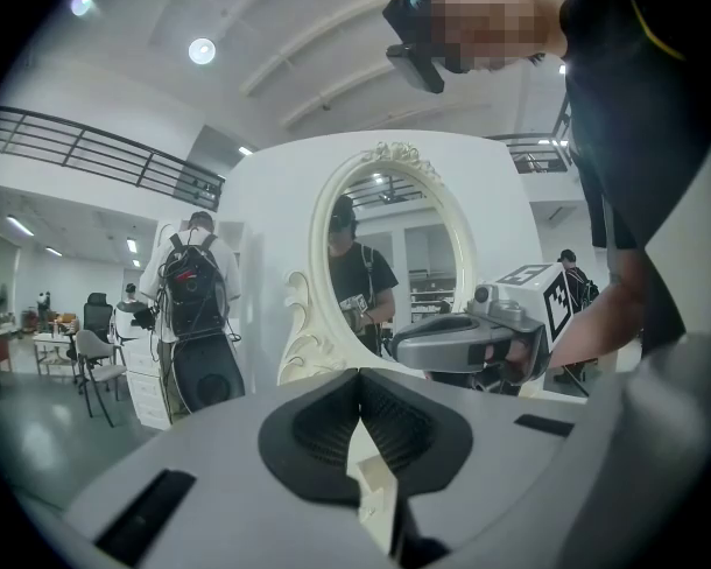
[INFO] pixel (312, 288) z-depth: 58.1 centimeters
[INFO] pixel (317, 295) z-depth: 58.2 centimeters
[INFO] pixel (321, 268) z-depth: 59.1 centimeters
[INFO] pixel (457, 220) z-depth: 82.1 centimeters
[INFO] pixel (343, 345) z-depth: 58.2 centimeters
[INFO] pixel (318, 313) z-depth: 58.3 centimeters
